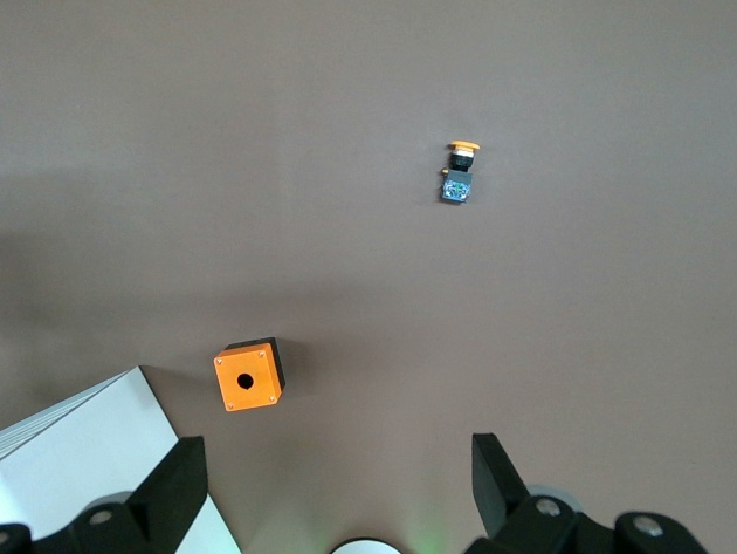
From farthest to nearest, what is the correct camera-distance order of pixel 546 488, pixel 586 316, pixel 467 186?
pixel 546 488
pixel 586 316
pixel 467 186

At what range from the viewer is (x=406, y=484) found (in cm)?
69.5

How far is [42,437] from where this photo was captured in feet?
1.502

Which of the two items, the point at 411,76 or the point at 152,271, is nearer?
the point at 411,76

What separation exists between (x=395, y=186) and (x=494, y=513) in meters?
0.534

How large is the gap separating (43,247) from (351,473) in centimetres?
56.2

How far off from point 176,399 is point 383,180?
447mm

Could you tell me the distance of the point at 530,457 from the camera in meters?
0.683

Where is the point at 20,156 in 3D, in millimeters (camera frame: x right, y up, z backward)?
(-486, 168, -627)

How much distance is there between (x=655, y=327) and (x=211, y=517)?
2.351ft

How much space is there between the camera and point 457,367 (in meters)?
0.663

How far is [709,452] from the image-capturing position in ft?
2.216

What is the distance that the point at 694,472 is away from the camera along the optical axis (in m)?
0.681

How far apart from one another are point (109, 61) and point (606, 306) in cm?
76.7

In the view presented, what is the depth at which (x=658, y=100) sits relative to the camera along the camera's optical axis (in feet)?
1.959

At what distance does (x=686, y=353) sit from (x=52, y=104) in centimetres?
96.2

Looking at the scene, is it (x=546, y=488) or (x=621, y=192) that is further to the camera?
(x=546, y=488)

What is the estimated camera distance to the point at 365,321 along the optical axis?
25.78 inches

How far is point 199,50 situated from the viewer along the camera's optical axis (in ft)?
1.971

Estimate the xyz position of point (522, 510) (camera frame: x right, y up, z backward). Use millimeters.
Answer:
(36, -55, -106)

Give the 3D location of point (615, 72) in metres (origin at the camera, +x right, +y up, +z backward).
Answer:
(0.327, 0.270, -0.593)

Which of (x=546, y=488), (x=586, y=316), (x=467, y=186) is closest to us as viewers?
(x=467, y=186)
